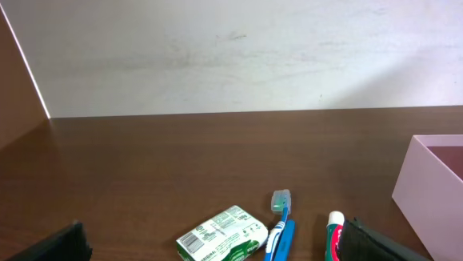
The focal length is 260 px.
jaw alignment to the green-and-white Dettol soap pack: 0 centimeters to the right; 13 centimeters down.
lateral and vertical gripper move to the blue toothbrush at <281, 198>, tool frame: 8 centimeters to the right; 14 centimeters down.
